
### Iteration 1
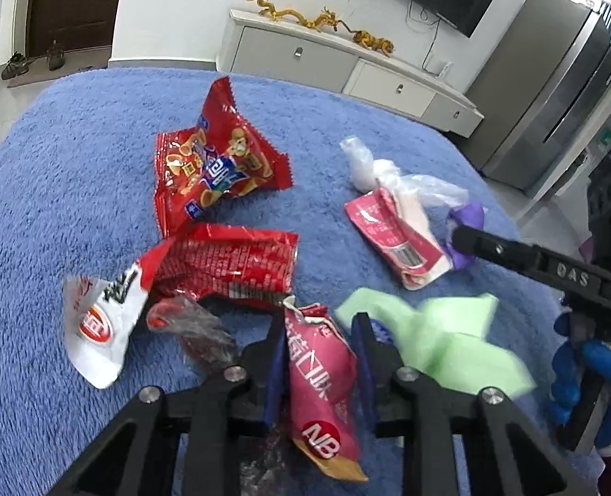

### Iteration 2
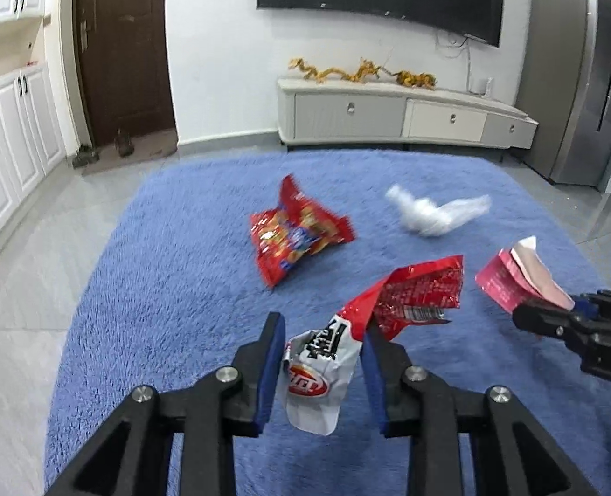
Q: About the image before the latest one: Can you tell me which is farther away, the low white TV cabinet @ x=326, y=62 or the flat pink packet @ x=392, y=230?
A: The more distant is the low white TV cabinet.
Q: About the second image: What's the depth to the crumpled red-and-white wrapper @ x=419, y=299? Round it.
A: 13 centimetres from the camera.
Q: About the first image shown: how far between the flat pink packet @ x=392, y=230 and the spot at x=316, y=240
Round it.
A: It comes to 5 centimetres.
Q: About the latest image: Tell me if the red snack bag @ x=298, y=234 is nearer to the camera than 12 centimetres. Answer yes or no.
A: No.
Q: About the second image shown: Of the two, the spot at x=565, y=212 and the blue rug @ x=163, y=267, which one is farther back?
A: The spot at x=565, y=212 is further.
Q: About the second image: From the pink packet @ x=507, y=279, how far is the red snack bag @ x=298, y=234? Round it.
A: My estimate is 16 centimetres.
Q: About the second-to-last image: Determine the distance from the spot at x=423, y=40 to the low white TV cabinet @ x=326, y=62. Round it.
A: I get 82 centimetres.
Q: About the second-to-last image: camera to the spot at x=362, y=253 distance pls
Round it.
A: Estimated at 19 centimetres.
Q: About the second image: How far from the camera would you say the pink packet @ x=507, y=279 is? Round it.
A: 16 centimetres or so.
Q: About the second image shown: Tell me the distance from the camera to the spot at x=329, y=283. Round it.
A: 23 centimetres from the camera.
